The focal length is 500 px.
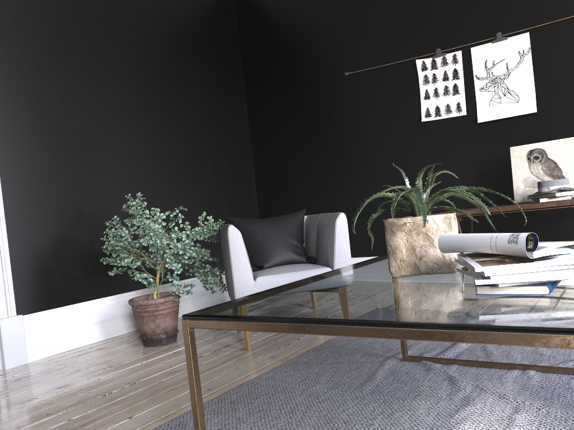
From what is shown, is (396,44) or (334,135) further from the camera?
(334,135)

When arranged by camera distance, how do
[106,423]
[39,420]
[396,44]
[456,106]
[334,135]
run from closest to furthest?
[106,423] < [39,420] < [456,106] < [396,44] < [334,135]

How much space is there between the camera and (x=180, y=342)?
354 cm

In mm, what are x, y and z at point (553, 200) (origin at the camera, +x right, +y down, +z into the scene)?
(1820, -165, 3393)

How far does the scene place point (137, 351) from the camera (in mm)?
3415

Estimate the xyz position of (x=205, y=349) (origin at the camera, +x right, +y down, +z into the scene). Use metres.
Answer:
(-0.54, 0.82, 3.27)

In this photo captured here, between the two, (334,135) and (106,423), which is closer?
(106,423)

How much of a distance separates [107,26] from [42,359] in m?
2.76

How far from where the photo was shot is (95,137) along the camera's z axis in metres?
4.07

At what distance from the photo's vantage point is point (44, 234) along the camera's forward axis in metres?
3.66

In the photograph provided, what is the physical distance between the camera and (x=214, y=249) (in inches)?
200

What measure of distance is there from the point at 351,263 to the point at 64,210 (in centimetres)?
222

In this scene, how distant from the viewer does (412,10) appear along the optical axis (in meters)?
4.50

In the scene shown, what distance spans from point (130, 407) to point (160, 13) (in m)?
3.80

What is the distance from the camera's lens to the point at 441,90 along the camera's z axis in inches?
173

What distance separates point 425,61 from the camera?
4.46 metres

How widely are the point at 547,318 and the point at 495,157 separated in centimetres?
360

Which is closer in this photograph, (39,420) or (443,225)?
(443,225)

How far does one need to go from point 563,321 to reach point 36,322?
3539 mm

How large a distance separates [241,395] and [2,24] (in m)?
3.12

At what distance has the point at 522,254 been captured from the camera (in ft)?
3.72

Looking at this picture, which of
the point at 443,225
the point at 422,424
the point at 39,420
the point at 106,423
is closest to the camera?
the point at 443,225

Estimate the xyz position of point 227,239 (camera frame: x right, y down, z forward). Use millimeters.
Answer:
(-375, 91, 3119)
